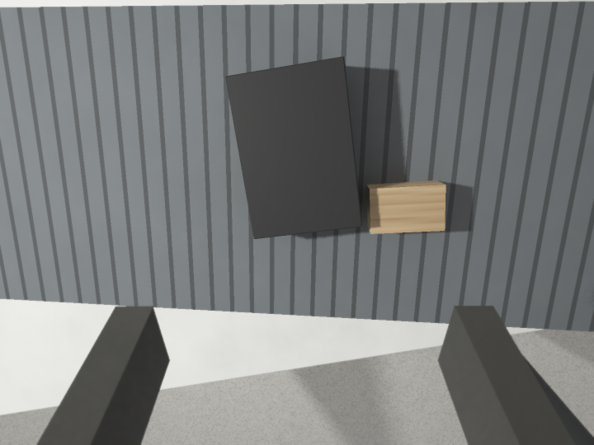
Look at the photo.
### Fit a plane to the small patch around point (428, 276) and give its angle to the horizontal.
0°

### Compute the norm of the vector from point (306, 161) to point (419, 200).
8 cm

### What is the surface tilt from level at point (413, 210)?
0°

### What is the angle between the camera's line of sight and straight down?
15°

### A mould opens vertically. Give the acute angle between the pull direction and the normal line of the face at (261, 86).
0°

